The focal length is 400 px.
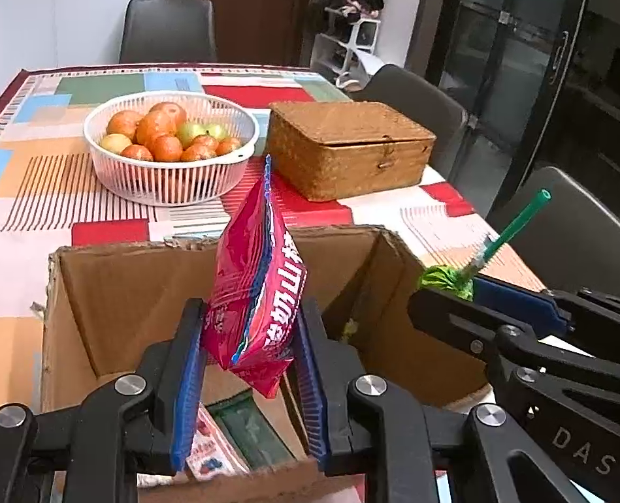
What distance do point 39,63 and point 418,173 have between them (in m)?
1.771

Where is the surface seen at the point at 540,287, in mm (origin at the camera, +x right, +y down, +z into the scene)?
(349, 61, 533)

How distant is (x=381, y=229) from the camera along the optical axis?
296mm

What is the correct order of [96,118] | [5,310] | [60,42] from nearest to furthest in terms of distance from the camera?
[5,310], [96,118], [60,42]

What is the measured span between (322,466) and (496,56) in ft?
6.034

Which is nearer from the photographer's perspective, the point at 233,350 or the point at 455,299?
the point at 233,350

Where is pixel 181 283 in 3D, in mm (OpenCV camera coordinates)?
(-83, 22, 254)

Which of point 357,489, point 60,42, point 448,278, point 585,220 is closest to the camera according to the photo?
point 448,278

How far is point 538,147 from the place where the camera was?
53.82 inches

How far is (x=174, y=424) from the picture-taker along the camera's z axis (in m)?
0.071

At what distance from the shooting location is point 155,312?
26.6 cm

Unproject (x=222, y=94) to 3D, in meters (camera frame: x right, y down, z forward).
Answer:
(-0.197, -0.363, 0.862)

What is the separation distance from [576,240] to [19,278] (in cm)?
82.5

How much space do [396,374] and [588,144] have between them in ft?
6.069

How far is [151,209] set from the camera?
1.604ft

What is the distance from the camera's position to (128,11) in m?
1.286

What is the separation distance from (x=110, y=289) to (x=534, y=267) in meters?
0.671

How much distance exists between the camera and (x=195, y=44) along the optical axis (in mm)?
1426

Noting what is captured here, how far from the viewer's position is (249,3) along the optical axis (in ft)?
6.721

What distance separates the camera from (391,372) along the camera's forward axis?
30.8 cm

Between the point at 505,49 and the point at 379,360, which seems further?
the point at 505,49

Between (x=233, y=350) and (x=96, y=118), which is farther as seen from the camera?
(x=96, y=118)

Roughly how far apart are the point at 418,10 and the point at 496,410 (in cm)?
207.2
